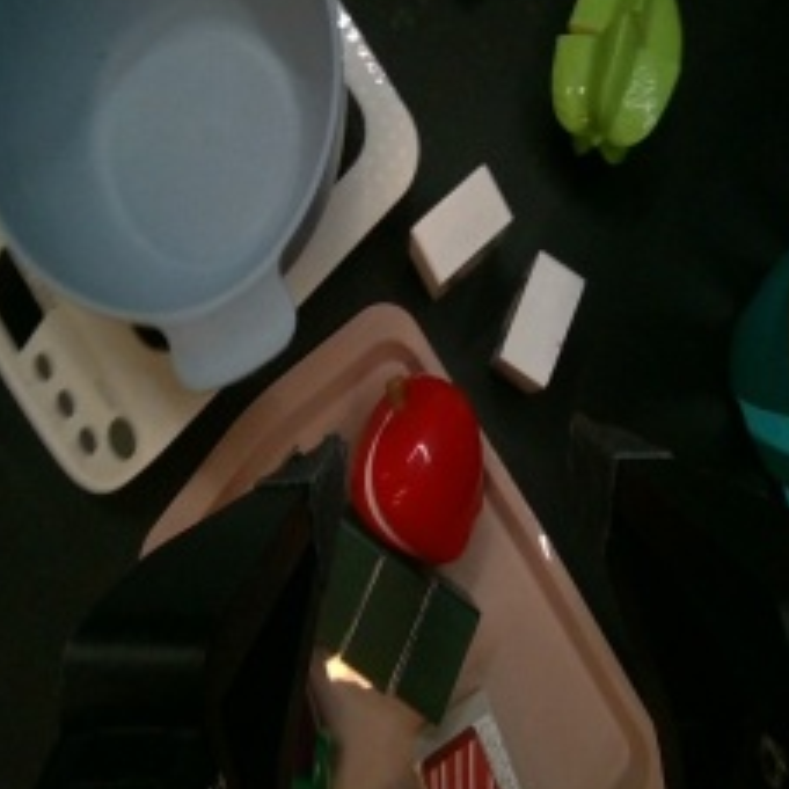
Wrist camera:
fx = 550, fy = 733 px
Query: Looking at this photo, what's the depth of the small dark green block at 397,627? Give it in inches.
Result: 8.1
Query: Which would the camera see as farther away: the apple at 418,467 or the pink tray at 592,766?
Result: pink tray
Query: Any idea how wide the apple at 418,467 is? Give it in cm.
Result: 4.8
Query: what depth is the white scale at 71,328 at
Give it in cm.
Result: 22.9
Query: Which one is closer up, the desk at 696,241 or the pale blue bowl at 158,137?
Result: pale blue bowl
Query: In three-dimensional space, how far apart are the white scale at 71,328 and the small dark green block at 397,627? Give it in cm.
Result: 16.6
